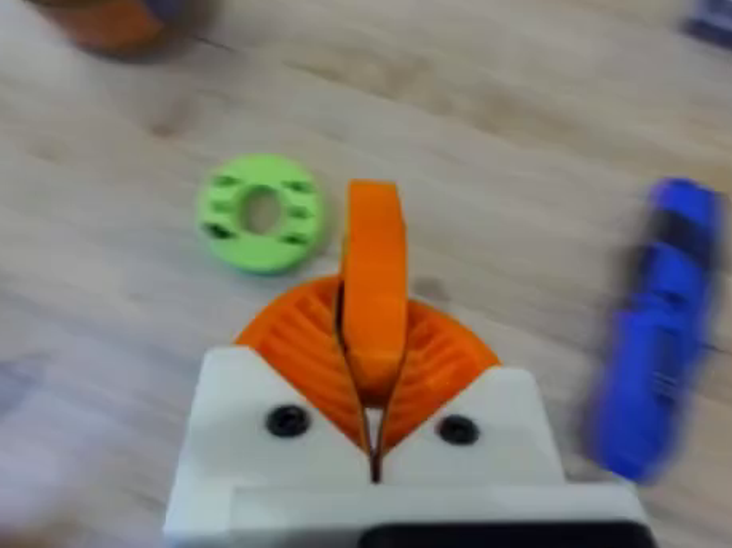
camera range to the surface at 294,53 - 46.1 cm
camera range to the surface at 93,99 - 45.6 cm
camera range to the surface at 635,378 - 36.7 cm
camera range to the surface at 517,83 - 45.4 cm
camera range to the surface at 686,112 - 44.7 cm
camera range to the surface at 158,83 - 45.8 cm
